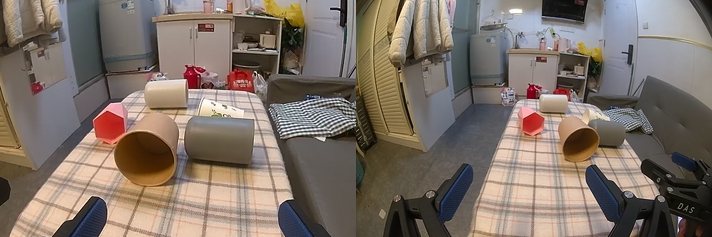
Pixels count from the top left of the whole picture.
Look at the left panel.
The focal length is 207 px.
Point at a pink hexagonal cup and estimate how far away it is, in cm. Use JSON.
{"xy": [109, 123], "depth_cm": 36.9}
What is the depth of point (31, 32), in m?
0.766
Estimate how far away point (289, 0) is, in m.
1.709
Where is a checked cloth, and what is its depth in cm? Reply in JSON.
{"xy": [323, 117], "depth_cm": 78.9}
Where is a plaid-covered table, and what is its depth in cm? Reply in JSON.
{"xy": [193, 232], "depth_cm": 22.2}
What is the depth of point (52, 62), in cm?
115.2
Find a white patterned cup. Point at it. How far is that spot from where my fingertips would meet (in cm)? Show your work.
Where the fingertips would meet: at (195, 196), depth: about 12.9 cm
White patterned cup: at (220, 110), depth: about 36.3 cm
Ahead = object depth - fingertip depth = 36.3 - 12.9 = 23.4 cm
Right of the fingertips: about 4.7 cm
Down from the fingertips: about -8.9 cm
Distance = sqrt(ahead^2 + right^2 + down^2) = sqrt(23.4^2 + 4.7^2 + (-8.9)^2) = 25.5 cm
